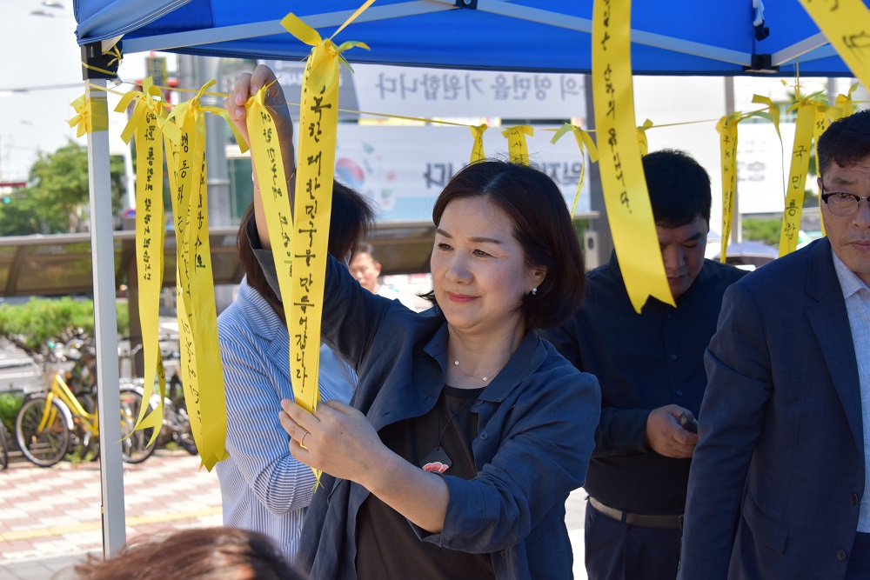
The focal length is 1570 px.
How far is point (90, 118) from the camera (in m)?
2.653
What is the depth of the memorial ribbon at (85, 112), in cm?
268.0
